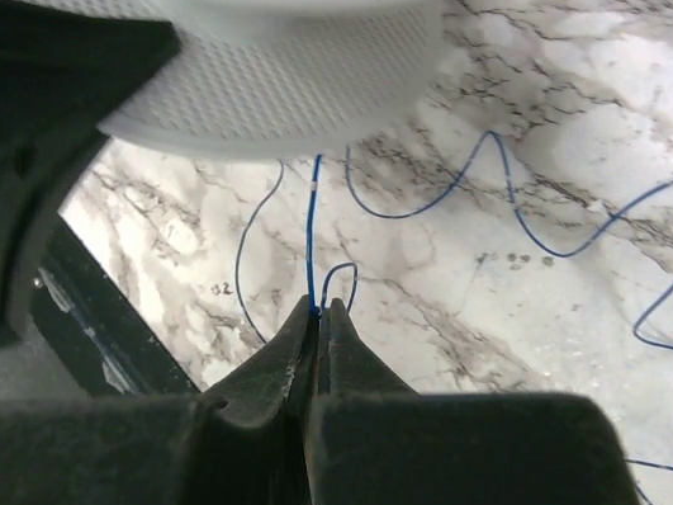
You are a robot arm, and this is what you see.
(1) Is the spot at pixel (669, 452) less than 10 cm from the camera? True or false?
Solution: False.
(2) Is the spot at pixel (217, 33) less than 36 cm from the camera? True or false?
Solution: True.
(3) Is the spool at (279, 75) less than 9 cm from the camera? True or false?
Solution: False.
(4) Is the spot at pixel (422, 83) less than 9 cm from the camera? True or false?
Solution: False.
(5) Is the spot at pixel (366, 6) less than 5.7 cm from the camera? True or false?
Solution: False.
